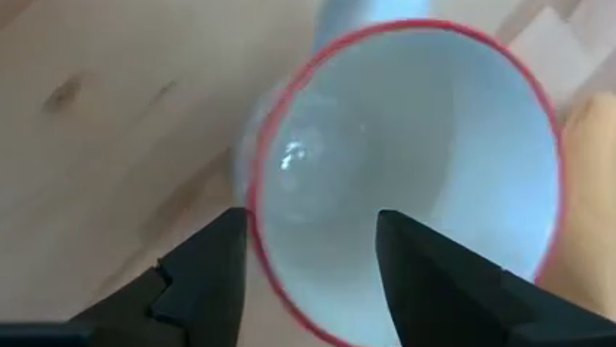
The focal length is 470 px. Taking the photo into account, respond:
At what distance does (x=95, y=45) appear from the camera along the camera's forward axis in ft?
0.708

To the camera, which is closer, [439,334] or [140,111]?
[439,334]

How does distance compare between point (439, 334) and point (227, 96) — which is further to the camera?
point (227, 96)

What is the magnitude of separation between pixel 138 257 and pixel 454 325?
0.187 meters

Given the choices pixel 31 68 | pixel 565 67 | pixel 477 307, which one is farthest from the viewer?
pixel 565 67

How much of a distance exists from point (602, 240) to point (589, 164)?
38 millimetres

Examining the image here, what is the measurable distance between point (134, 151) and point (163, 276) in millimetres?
167

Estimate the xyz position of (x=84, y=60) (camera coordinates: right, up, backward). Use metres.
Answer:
(-0.107, 0.054, -0.215)

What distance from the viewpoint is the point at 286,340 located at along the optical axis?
0.821 ft

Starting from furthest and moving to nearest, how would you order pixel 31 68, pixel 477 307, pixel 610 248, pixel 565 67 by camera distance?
pixel 565 67 > pixel 610 248 > pixel 31 68 > pixel 477 307

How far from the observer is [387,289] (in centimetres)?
10.1

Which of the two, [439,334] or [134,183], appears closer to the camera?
[439,334]

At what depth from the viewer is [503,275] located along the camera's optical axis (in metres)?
0.076

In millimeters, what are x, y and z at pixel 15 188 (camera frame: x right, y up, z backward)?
(-137, -7, -209)

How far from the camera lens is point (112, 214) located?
222 mm

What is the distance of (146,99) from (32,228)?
0.081 meters

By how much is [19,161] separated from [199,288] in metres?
0.187

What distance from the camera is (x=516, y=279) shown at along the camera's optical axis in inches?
2.95

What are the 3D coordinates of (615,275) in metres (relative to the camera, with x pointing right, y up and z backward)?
(0.161, -0.053, -0.262)

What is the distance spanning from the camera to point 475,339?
2.69 inches

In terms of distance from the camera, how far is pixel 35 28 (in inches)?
8.17

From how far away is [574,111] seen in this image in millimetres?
287

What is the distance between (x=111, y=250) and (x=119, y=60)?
9.3 cm
